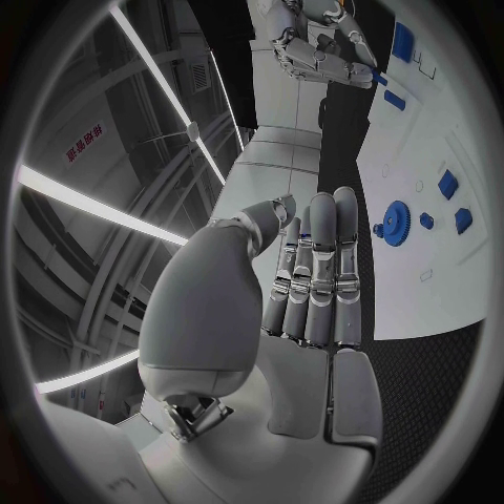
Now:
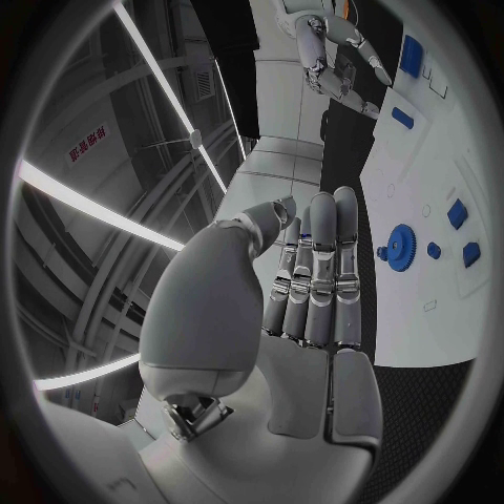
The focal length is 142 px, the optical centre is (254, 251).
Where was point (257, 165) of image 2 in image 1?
[256, 155]
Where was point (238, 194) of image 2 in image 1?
[237, 185]
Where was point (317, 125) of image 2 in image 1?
[315, 113]
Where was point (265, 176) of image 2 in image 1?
[263, 166]
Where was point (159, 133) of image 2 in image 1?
[155, 128]
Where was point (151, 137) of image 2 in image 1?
[148, 131]
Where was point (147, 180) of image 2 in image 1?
[145, 175]
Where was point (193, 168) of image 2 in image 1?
[191, 161]
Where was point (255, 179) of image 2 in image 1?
[254, 169]
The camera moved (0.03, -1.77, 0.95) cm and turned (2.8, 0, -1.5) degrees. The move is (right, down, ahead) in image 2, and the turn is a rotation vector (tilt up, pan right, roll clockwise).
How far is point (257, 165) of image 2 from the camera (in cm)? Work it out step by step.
Same point in image 1: (256, 155)
Lens distortion: too large to triangulate
Depth by eye ≈ 205.1 cm
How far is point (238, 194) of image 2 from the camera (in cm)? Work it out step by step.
Same point in image 1: (237, 185)
Lens distortion: too large to triangulate
Depth by eye ≈ 179.7 cm
